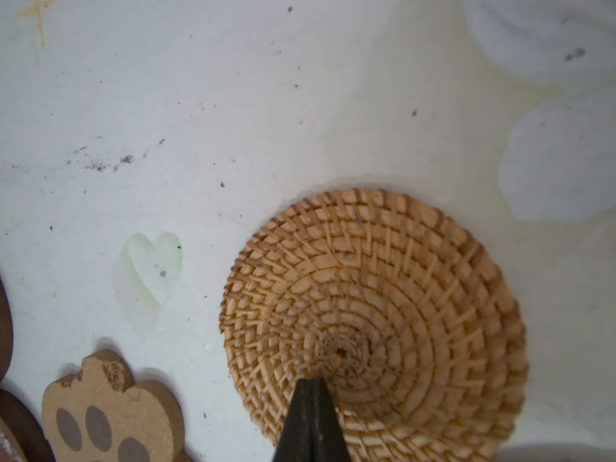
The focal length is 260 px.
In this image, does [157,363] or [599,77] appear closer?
[599,77]

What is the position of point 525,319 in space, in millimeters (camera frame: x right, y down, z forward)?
(67, 26, 78)

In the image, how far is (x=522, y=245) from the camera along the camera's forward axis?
77 mm

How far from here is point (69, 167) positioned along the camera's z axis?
14.0 cm

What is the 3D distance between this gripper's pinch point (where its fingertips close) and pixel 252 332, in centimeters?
3.1

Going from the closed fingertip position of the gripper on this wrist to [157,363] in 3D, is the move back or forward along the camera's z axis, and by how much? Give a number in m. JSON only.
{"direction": "forward", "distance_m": 0.038}

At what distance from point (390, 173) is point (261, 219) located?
52 millimetres

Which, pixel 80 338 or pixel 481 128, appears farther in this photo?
pixel 80 338

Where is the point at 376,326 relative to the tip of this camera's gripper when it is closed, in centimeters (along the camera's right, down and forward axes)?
(2.4, -2.4, -0.4)

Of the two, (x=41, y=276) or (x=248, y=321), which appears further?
(x=41, y=276)

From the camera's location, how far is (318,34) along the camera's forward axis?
0.306 feet

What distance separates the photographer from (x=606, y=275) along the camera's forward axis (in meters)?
0.07

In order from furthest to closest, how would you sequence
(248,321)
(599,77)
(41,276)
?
(41,276)
(248,321)
(599,77)

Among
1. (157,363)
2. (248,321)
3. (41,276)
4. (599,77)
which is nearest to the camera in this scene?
(599,77)

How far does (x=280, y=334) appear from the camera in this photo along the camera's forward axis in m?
0.10

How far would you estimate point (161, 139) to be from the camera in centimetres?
11.9

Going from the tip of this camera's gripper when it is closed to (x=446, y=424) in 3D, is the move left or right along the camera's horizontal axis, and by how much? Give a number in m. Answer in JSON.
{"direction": "right", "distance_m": 0.047}

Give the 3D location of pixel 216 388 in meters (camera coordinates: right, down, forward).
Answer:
(-0.043, 0.069, 0.118)

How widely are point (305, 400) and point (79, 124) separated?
0.16 m

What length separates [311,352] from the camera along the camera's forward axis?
3.80 inches

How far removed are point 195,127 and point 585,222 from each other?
138 millimetres

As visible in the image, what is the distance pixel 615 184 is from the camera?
0.228 feet

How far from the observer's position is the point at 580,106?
0.07 metres

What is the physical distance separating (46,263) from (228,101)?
0.15 m

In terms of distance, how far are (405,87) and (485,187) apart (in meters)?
0.04

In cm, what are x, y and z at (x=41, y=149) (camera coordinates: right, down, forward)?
(-14.7, -4.2, 14.6)

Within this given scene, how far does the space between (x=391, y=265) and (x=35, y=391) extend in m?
0.24
